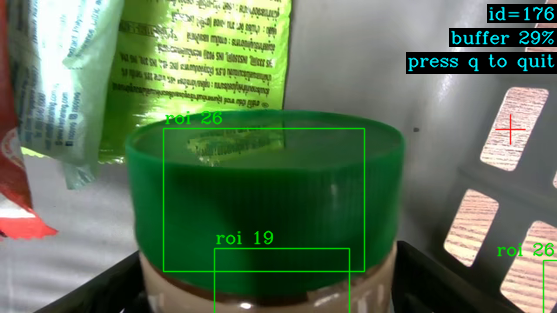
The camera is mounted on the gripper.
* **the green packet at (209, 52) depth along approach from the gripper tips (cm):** 2.4
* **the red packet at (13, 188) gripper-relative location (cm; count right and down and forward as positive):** [-5.7, -3.9, -1.9]
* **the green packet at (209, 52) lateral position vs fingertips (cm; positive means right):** -2.1
